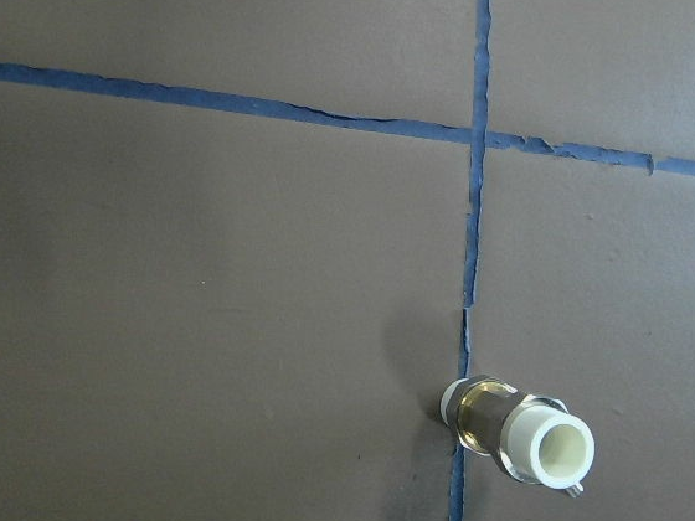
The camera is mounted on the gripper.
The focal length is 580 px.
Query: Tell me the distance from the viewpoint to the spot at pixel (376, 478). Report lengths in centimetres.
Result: 33.2 centimetres
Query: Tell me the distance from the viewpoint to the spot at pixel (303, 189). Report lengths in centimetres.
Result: 33.2 centimetres
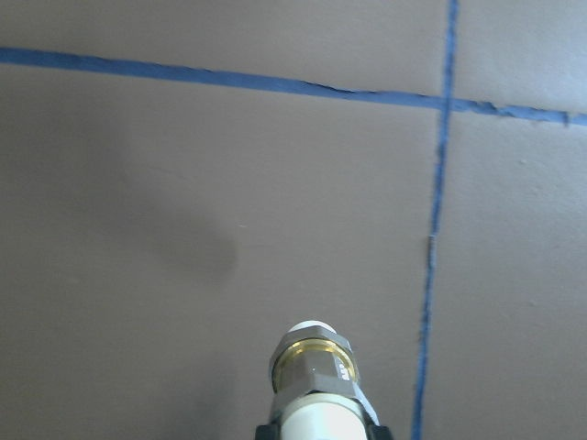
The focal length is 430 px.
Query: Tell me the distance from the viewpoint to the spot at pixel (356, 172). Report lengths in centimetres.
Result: 32.1 centimetres
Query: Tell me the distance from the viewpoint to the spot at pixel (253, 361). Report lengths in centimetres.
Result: 31.0 centimetres
